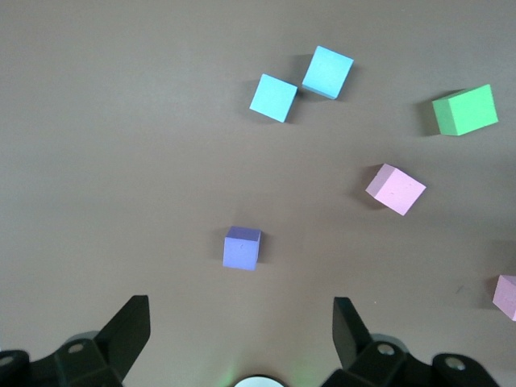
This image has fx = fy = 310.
Laying a cloth over one half of the frame, right or left, which half leaves the pink block near (391, 187) covered? right
If a card slides sideways across the lens and the green block near (463, 112) is still visible after the purple cube near (243, 241) is hidden, which side did the card come from, right or left? left
Starting above the pink block near (391, 187), does the gripper need to move left in the image to reach the purple cube near (243, 241)? yes
Swinging the camera to the left, is the green block near (463, 112) lost from view earlier or later than the middle of the current shot? earlier
